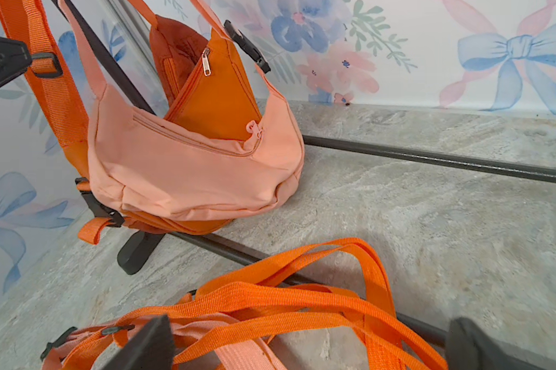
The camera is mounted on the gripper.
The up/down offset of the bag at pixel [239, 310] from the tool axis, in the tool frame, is 8 inches down.
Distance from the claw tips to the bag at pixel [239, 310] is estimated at 11 inches.
